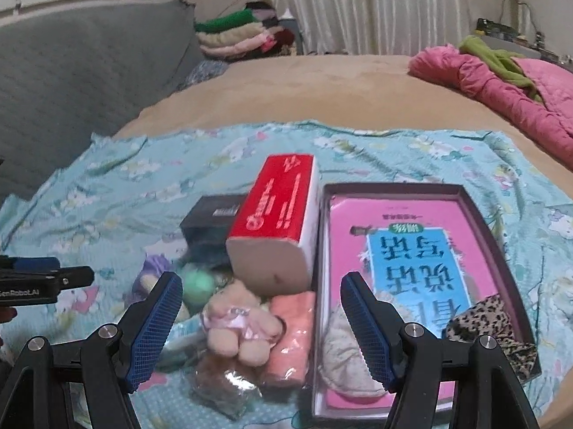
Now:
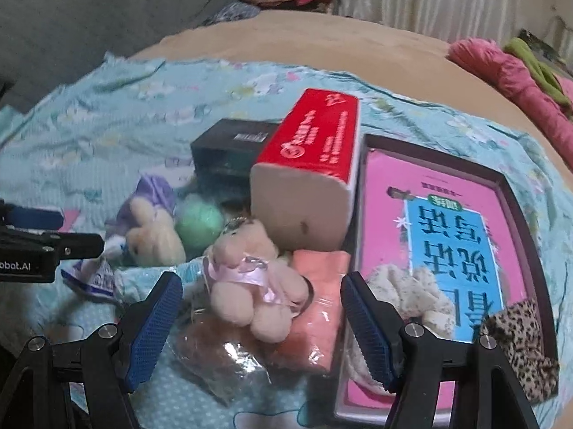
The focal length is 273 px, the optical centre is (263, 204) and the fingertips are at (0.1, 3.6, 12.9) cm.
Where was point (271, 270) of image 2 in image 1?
[251, 315]
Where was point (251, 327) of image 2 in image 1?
[238, 357]
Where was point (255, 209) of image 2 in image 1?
[236, 271]
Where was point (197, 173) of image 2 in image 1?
[189, 246]
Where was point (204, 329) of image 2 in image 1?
[208, 364]
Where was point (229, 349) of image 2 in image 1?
[227, 375]
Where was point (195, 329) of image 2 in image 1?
[202, 365]
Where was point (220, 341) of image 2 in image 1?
[220, 370]
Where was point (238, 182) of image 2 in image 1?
[222, 249]
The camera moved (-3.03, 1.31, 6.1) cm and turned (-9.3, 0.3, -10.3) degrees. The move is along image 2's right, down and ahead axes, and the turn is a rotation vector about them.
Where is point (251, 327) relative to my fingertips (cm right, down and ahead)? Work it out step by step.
Same point in image 1: (238, 357)
Lens distortion: too large to triangulate
Estimated depth ≈ 13.1 cm
Right of the camera ≈ -0.6 cm
Down from the camera ≈ 6.4 cm
From the fingertips = (right, down, depth) − fingertips = (-0.6, 6.4, 13.1) − (0.1, 3.6, 12.9) = (-0.7, 2.8, 0.2) cm
Would closing now pinch that exact spot? no
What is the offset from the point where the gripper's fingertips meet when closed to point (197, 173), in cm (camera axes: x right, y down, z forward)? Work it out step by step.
Same point in image 1: (189, 246)
Lens distortion: too large to triangulate
Estimated depth ≈ 27.2 cm
Right of the camera ≈ -6.8 cm
Down from the camera ≈ -3.1 cm
From the fingertips = (right, down, depth) − fingertips = (-6.8, -3.1, 27.2) − (0.1, 3.6, 12.9) = (-6.9, -6.7, 14.3) cm
Would closing now pinch that exact spot? no
